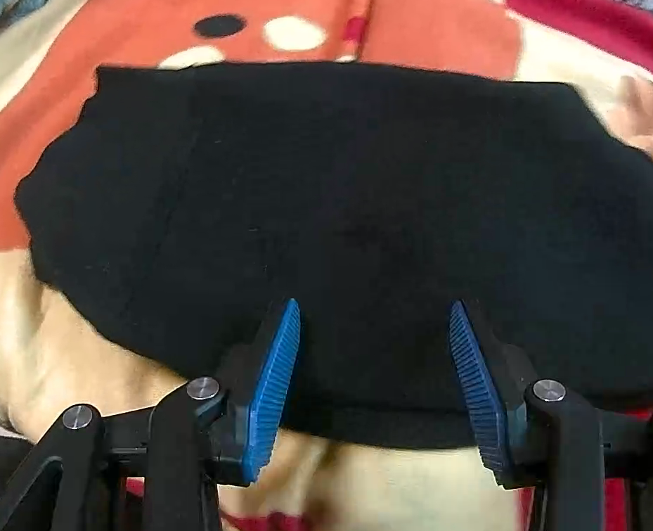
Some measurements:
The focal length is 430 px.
- lens-to-black pants @ column 378, row 226 distance: 15 centimetres
- the spot at pixel column 299, row 518 depth from viewpoint: 13 centimetres
- viewer distance to the spot at pixel column 183, row 406: 8 centimetres
- the spot at pixel column 39, row 133 distance from lens: 19 centimetres
- viewer distance to the spot at pixel column 464, row 431: 13 centimetres
- estimated depth of the spot at pixel column 517, row 169: 16 centimetres
- the spot at pixel column 232, row 191 vs the spot at pixel column 427, row 425 farther: the spot at pixel column 232, row 191
